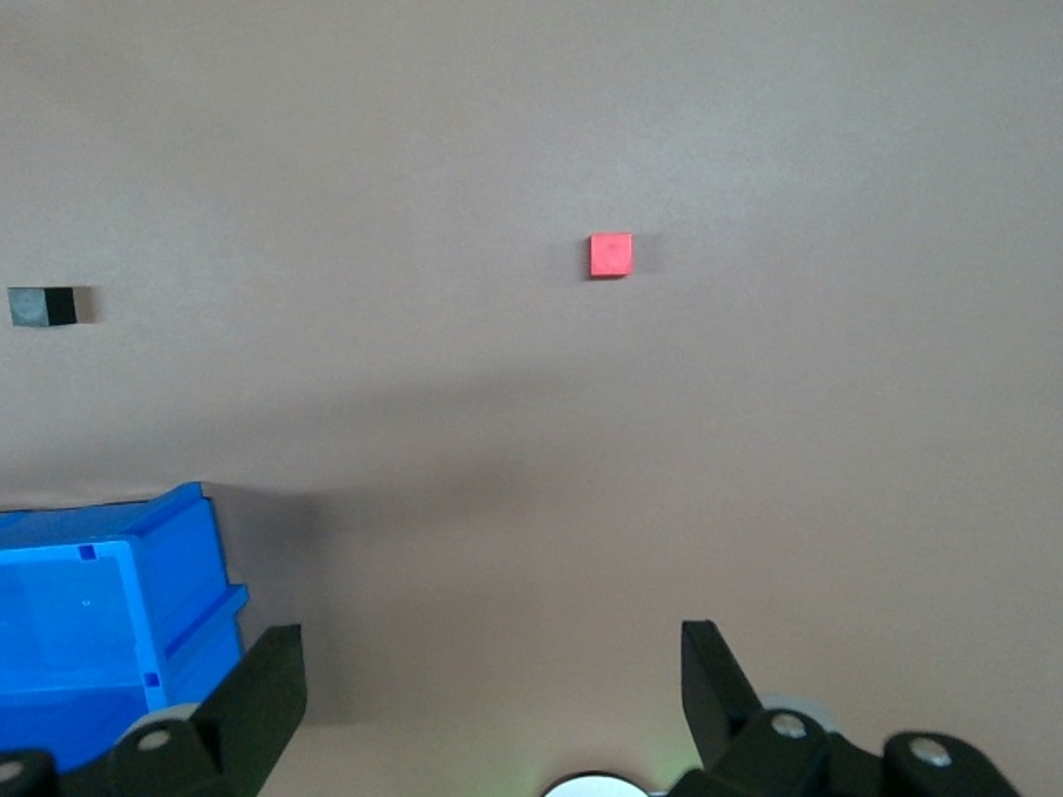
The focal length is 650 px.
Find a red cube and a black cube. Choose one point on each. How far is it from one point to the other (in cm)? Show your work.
Red cube: at (610, 254), depth: about 55.2 cm
Black cube: at (42, 306), depth: about 59.7 cm
Offset in the image plane: about 52.8 cm
Depth offset = 59.7 - 55.2 = 4.5 cm
Straight-line distance = sqrt(offset in the image plane^2 + depth offset^2) = sqrt(52.8^2 + 4.5^2) = 53.0 cm
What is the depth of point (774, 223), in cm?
56.6
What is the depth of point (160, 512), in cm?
58.0
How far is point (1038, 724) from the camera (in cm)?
64.9
